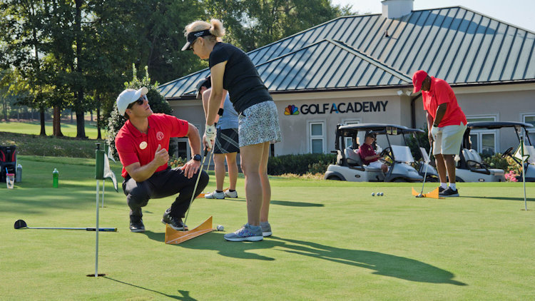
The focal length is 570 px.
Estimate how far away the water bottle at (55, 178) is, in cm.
1101.6
